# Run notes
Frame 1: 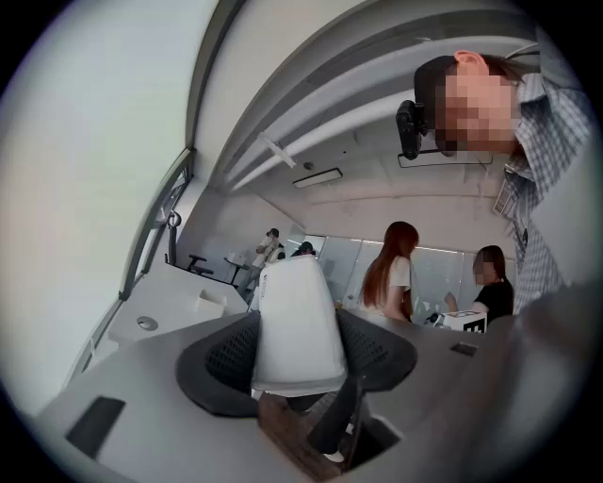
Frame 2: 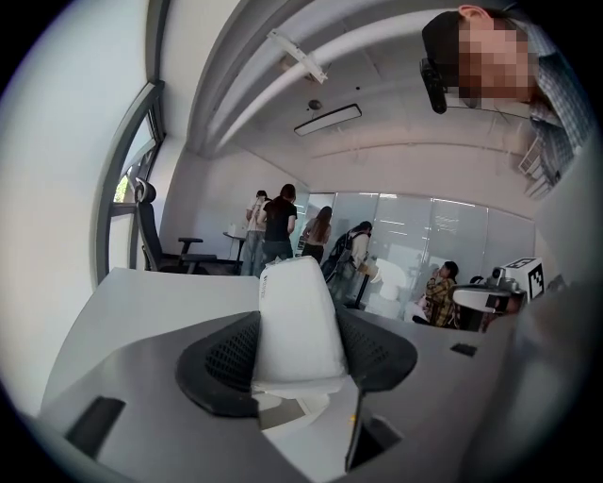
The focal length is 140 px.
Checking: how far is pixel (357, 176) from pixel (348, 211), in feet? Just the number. 3.0
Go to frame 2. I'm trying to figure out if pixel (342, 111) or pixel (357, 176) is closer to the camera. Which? pixel (342, 111)
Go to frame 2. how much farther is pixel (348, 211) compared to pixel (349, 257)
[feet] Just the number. 3.7
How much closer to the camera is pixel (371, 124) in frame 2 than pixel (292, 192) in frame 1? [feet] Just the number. 7.7
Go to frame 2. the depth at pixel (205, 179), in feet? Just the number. 7.6
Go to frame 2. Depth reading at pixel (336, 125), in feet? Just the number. 8.3
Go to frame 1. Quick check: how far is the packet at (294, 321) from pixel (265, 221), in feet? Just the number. 13.3
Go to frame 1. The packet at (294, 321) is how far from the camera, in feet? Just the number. 0.3
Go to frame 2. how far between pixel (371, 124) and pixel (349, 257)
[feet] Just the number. 8.8
